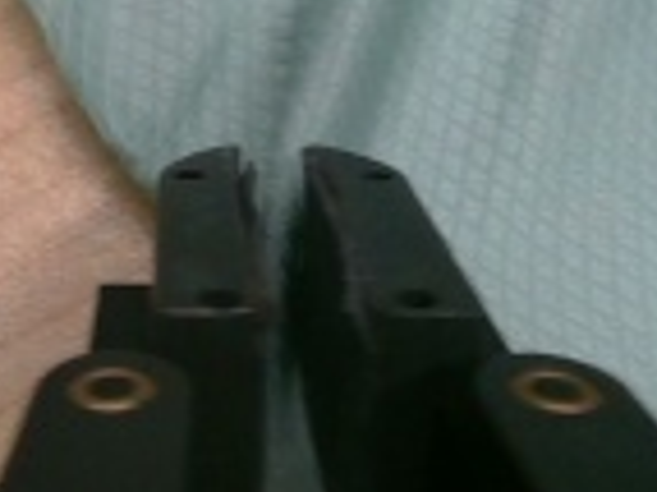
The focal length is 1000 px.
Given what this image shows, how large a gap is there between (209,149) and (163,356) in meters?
0.029

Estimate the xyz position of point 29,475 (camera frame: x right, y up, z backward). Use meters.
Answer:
(-0.019, -0.014, -0.061)

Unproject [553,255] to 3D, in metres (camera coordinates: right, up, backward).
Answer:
(0.022, -0.001, -0.105)

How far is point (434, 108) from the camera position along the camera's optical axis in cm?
10.9

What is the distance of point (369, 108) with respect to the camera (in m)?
0.108

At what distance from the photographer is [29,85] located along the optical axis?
11.8cm

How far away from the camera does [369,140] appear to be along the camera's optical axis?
0.106m

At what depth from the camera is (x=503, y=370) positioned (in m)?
0.075

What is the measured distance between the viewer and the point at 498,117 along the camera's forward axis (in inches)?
4.32

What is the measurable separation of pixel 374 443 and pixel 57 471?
2.6 cm

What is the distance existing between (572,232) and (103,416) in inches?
2.27

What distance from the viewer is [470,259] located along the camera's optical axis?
104 mm

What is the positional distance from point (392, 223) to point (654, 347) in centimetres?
3.3

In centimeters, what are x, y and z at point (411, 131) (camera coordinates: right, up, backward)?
(0.8, 1.2, -10.7)

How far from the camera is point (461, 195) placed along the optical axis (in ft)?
0.345

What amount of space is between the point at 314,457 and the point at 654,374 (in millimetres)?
35

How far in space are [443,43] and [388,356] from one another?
58 mm

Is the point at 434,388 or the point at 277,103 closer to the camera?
the point at 434,388

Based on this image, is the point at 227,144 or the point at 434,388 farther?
the point at 227,144

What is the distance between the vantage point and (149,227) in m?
0.111
